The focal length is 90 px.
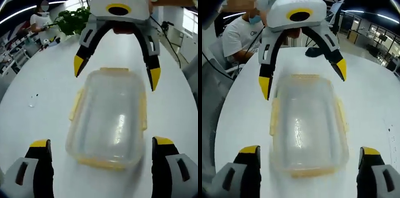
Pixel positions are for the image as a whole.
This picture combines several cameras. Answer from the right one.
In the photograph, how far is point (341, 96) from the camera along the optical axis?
0.25m

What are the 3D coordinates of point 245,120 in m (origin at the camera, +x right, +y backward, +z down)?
(-0.154, -0.196, 0.057)

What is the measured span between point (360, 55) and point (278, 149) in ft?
11.64

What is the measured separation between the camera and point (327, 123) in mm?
194

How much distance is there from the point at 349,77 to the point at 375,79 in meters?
0.20

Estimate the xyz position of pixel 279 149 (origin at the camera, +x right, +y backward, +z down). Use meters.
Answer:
(-0.048, -0.158, 0.107)

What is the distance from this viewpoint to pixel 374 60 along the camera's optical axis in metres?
2.49

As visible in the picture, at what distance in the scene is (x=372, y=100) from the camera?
0.24 metres

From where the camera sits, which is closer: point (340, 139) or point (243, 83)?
point (340, 139)

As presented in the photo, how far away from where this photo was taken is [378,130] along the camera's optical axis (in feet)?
0.58

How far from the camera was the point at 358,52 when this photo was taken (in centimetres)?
254.6

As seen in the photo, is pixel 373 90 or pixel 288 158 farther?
pixel 373 90

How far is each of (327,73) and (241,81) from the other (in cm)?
33.8

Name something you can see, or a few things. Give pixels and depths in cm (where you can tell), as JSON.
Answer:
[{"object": "white shirt", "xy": [238, 35]}, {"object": "container", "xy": [306, 119], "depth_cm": 19.9}]

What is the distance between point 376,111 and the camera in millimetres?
219

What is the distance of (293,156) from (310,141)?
0.05 m

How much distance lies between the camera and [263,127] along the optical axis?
0.19 m

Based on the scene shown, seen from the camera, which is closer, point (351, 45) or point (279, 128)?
point (279, 128)
